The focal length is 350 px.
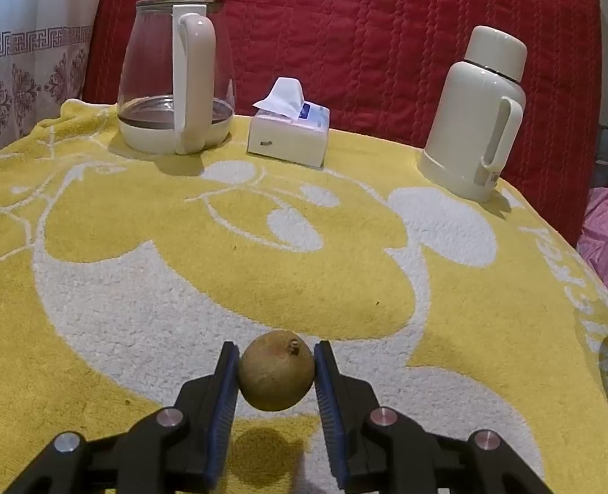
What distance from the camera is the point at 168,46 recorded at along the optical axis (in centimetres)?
31.1

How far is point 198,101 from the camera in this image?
0.309 meters

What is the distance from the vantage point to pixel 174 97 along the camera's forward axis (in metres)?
0.315

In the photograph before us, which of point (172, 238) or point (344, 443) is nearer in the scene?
point (344, 443)

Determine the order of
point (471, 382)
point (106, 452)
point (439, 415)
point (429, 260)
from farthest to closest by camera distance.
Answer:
point (429, 260) > point (471, 382) > point (439, 415) > point (106, 452)

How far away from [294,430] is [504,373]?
6.06 inches

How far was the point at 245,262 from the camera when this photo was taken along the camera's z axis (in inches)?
9.55

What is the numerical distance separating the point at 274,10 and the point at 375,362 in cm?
92.7

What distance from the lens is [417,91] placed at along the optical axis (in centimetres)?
88.1

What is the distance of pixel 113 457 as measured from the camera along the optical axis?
0.202ft

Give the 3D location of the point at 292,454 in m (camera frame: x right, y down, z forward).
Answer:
(-0.004, 0.094, 0.136)

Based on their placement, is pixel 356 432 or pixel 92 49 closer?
pixel 356 432

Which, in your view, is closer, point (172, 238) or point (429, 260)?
point (172, 238)

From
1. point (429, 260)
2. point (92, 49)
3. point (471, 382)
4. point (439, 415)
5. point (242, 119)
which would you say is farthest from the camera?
point (92, 49)

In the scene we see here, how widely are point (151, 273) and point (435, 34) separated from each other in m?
1.018

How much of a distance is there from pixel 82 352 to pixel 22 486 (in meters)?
0.126

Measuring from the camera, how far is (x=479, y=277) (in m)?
0.291

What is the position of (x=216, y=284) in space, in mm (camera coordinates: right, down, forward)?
(-57, 24, 219)

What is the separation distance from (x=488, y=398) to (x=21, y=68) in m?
0.923

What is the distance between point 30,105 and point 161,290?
0.721 m

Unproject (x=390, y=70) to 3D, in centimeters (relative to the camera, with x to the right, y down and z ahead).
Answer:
(24.9, -49.4, 85.7)

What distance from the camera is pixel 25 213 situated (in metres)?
0.224

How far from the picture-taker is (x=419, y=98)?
88.7cm
